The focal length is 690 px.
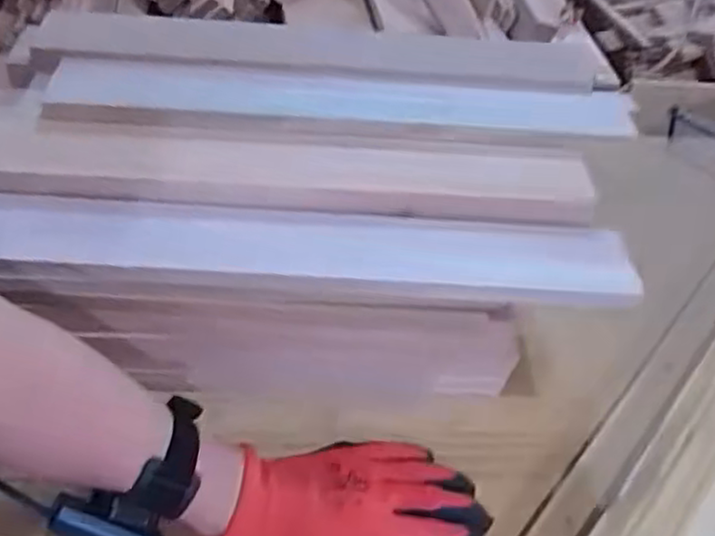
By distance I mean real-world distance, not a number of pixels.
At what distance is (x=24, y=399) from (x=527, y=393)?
15.07 inches

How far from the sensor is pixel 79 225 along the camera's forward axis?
0.45 metres

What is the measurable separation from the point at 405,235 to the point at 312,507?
7.45 inches

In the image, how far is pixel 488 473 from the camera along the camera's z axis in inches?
20.44

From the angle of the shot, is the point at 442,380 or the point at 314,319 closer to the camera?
the point at 314,319

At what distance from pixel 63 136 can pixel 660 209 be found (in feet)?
2.21

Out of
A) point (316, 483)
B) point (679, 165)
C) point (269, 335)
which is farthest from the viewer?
point (679, 165)

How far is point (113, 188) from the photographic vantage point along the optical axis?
0.47m

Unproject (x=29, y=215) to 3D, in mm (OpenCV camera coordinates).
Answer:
(-219, -35, 456)

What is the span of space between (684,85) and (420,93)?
2.905ft

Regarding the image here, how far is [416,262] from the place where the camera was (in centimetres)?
46.1

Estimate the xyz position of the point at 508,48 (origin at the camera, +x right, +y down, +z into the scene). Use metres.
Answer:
(0.131, -0.190, 0.607)

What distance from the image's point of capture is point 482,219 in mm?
497

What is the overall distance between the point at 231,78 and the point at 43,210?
17.4 centimetres

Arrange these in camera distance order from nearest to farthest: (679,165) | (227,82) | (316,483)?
(316,483), (227,82), (679,165)

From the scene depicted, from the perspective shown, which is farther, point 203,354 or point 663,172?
point 663,172

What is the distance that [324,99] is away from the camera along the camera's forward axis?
0.53 metres

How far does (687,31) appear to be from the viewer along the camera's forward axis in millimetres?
1379

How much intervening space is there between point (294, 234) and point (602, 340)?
0.959 ft

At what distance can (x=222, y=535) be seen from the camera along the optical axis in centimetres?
42.5

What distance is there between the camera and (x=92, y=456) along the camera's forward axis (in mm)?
369

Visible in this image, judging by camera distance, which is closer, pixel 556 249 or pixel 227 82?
pixel 556 249

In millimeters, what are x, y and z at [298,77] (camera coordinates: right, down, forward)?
(-46, -148, 537)
